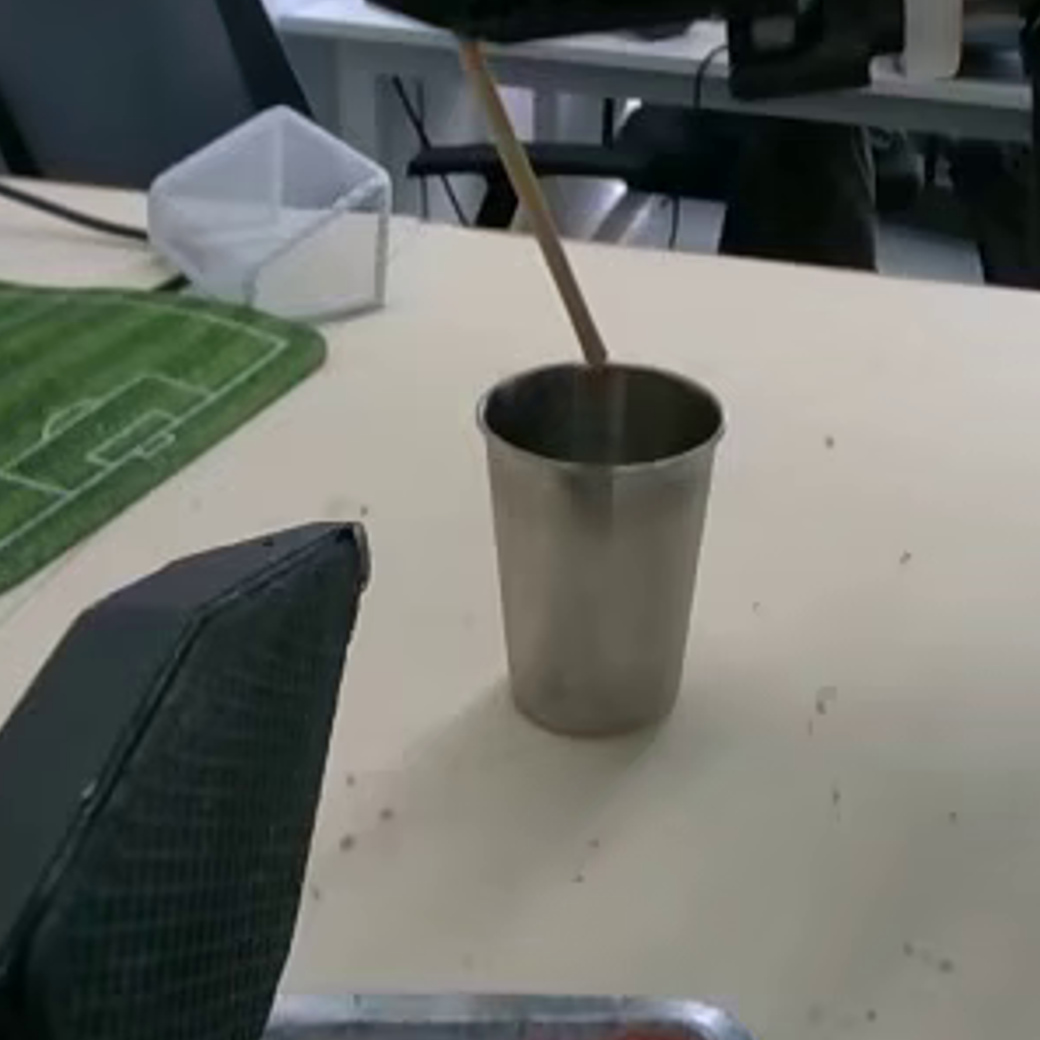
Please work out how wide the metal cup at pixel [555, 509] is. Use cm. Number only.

5

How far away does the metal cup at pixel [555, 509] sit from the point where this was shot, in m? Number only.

0.32

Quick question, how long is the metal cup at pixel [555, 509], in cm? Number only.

9

